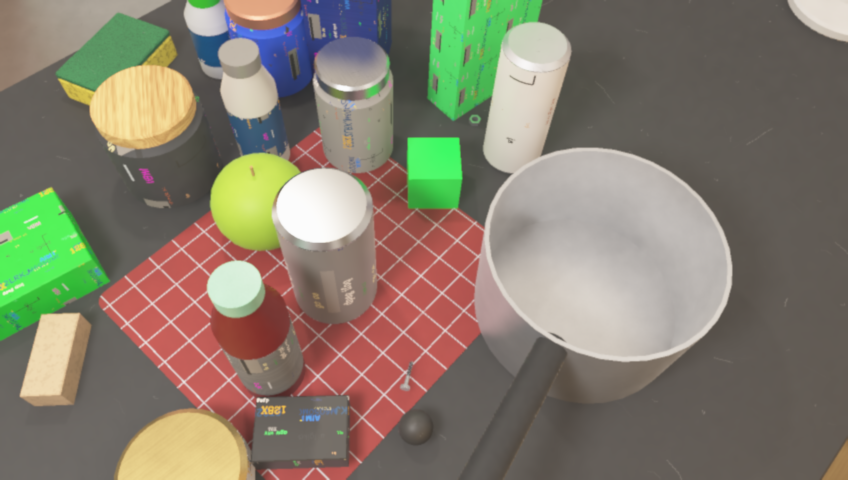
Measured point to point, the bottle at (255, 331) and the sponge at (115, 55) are 37.1 cm apart.
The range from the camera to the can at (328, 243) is 41.7 cm.
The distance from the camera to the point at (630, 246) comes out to 56.2 cm.
